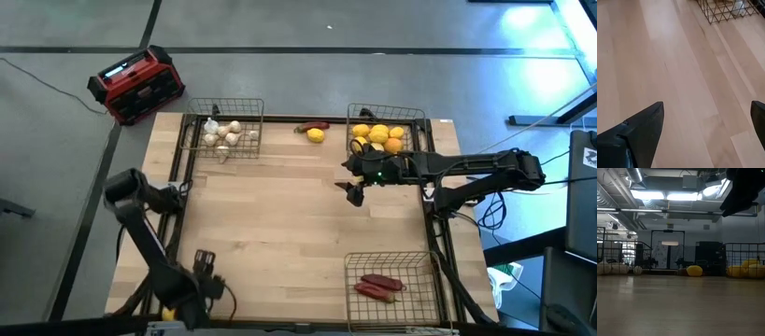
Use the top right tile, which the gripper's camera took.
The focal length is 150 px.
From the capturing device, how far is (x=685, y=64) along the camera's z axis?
0.357 m

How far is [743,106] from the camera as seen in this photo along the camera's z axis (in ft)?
0.984

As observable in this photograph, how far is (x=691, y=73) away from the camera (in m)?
0.344

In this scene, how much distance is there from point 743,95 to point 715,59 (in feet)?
0.356

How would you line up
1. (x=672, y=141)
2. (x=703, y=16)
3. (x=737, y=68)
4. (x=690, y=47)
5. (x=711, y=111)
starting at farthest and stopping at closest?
(x=703, y=16) → (x=690, y=47) → (x=737, y=68) → (x=711, y=111) → (x=672, y=141)

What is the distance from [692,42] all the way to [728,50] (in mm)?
93

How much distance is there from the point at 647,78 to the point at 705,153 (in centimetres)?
19.5

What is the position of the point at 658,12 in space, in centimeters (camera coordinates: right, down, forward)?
(-6.5, -20.9, 44.9)

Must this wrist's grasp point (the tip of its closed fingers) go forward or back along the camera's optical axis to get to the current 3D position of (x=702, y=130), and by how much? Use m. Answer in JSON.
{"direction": "forward", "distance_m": 0.174}

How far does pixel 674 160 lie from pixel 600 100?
0.192m

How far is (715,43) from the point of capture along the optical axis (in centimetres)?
38.3

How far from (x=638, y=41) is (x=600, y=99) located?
170 mm

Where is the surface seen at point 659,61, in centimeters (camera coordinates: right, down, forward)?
(-5.1, -5.4, 36.4)

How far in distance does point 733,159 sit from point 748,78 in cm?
17.3

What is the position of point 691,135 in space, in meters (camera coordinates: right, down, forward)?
(0.021, 0.095, 0.279)

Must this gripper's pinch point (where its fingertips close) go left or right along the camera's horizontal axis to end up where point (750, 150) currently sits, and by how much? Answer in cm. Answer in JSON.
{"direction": "right", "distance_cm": 10.6}

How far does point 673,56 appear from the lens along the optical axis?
0.369 meters

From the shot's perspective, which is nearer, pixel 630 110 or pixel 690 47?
pixel 630 110

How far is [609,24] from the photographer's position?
43.4 centimetres

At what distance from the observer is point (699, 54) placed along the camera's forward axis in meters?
0.368

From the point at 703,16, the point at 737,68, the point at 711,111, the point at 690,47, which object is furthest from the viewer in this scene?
the point at 703,16

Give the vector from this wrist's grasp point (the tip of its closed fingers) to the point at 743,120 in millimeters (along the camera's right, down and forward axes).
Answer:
(104, 53, 178)

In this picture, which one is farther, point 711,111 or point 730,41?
point 730,41

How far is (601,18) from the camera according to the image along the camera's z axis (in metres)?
0.445

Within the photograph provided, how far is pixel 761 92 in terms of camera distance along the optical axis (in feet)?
1.025

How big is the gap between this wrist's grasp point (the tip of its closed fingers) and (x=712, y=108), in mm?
202

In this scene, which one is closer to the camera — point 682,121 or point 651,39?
point 682,121
